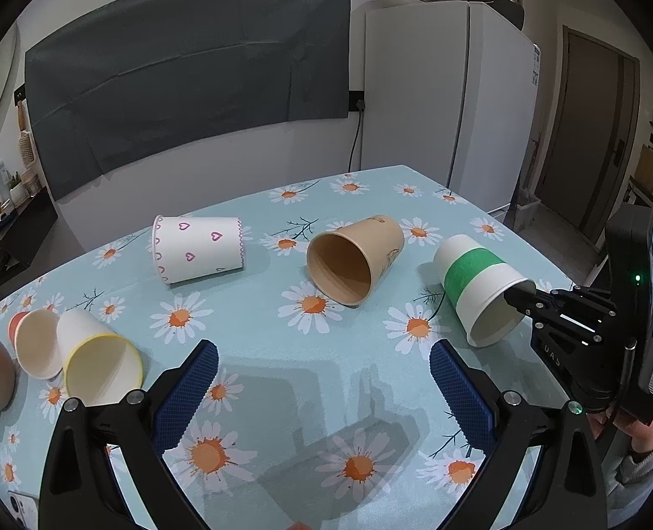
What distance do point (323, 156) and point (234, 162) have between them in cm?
35.8

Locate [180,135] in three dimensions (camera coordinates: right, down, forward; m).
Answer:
(-0.470, -0.419, 0.682)

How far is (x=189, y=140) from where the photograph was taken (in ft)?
2.326

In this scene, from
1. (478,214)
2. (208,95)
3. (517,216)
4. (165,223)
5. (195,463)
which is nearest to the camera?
(195,463)

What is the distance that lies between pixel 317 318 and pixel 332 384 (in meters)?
0.065

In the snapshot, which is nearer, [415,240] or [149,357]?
[149,357]

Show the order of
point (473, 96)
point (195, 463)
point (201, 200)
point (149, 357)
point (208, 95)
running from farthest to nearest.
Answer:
point (201, 200) → point (208, 95) → point (473, 96) → point (149, 357) → point (195, 463)

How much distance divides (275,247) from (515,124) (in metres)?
0.910

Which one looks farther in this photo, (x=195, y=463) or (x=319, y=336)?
(x=319, y=336)

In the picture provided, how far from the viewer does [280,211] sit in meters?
0.376

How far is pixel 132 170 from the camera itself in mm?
659

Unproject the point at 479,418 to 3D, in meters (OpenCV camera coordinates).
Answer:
(0.049, 0.048, 0.063)

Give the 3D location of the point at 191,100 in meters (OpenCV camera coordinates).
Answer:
(-0.418, -0.516, 0.628)

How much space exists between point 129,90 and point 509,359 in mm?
1034

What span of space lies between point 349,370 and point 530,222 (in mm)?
2344

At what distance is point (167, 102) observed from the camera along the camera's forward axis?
591 mm

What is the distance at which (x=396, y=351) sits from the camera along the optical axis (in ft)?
0.685

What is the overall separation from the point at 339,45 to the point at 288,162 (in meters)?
0.508

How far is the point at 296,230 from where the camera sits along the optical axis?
13.34 inches

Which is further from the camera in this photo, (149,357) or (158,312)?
(158,312)

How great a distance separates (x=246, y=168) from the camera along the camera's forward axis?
2.885ft

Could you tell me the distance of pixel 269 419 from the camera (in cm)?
16.3

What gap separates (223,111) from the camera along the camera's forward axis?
2.312ft
